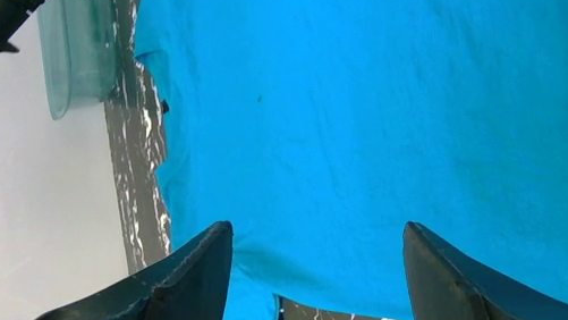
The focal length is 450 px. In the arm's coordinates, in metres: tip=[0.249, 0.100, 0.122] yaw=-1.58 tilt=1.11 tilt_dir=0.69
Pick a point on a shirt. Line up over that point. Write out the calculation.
Shirt: at (408, 86)
Spot straight below the gripper: (493, 194)
Gap right in the picture ~ -0.053 m
Gap up in the picture ~ 0.055 m
Picture right, in the arm's axes = (cos(yaw), sin(yaw)) = (cos(-1.58), sin(-1.58)) = (-0.009, -1.000)
Picture up, in the arm's axes = (-sin(yaw), cos(yaw)) = (1.000, -0.009)
Move = gap right * picture right + gap up * picture up = -0.053 * (-0.009, -1.000) + 0.055 * (1.000, -0.009) = (0.055, 0.053) m
Goal = tip + move = (0.249, 0.100) + (0.055, 0.053) = (0.304, 0.153) m
Length of the move = sqrt(0.055**2 + 0.053**2) = 0.076 m
Already lined up (within 0.02 m)? 0.076 >= 0.02, so no
